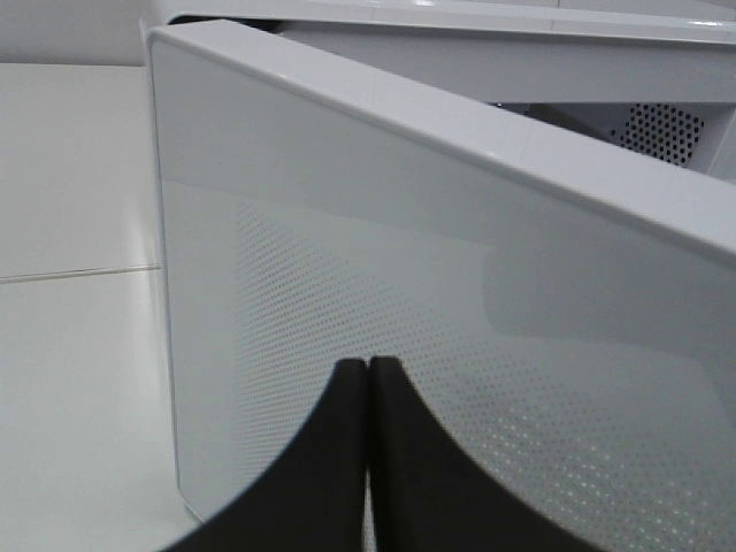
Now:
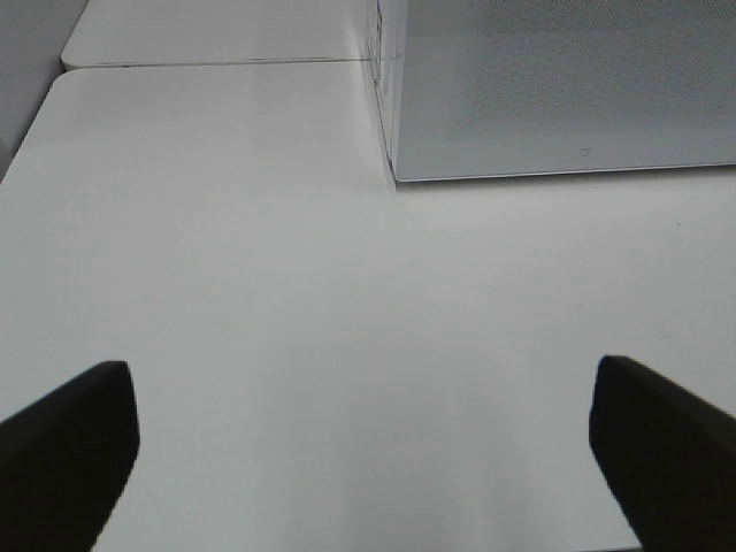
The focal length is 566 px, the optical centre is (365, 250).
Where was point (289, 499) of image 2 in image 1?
out of view
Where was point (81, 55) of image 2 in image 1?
out of view
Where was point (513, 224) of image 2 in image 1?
out of view
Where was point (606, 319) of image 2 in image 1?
out of view
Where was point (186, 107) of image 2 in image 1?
out of view
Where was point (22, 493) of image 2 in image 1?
on the gripper
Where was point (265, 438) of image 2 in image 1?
out of view
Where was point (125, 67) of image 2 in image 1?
out of view
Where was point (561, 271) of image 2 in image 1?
out of view
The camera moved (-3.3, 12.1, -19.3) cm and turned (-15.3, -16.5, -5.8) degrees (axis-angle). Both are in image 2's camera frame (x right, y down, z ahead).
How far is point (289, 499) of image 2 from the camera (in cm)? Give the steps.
In image 1: out of view, so can't triangulate
Depth by eye ≈ 33.6 cm
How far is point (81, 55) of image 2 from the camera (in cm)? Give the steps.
In image 1: out of view, so can't triangulate
Depth by eye ≈ 68.6 cm
